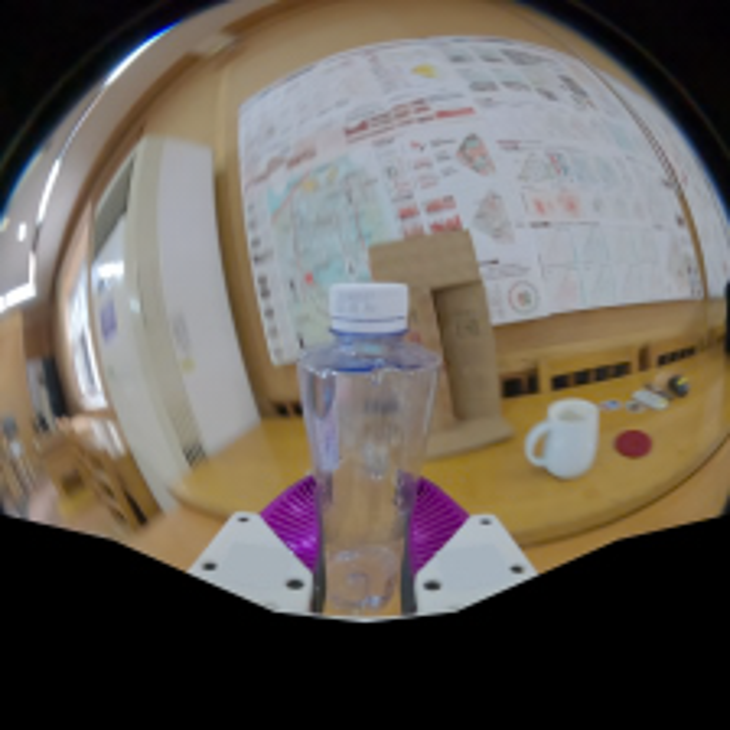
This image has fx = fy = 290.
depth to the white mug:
11.8 inches
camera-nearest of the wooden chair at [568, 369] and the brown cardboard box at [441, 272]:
the brown cardboard box
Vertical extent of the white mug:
3.8 inches
